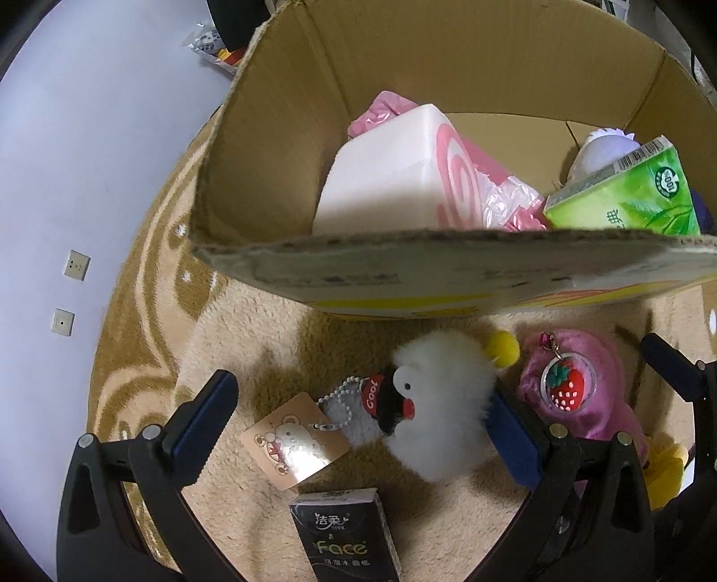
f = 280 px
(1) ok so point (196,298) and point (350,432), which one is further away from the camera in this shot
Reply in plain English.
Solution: Of point (196,298) and point (350,432), the one with the larger depth is point (196,298).
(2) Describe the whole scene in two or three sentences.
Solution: An open cardboard box holding a few packages sits on a soft, patterned beige and brown fabric. In front of it are a fluffy white toy with a tag, a pink plush item with a strawberry charm, and a small dark tissue pack. Black gripper fingers reach in from the lower edges, and a pale wall with two sockets is on the left.
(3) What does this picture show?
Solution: It shows a robot gripper over a soft, patterned surface with plush toys, a tissue pack and an open cardboard box of packaged items.
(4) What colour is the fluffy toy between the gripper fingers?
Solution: Mostly white
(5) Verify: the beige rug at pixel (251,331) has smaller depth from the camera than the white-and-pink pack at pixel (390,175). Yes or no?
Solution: No
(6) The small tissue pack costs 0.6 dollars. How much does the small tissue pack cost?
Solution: The small tissue pack costs 0.6 dollars.
